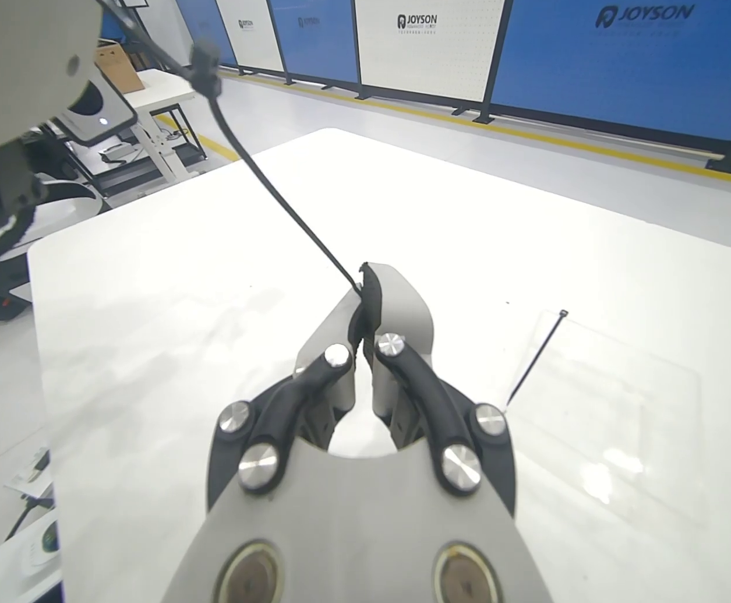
> Let me know the depth of the spot at pixel (408, 53).
205.3cm
> Find any table and give the pixel.
(458, 226)
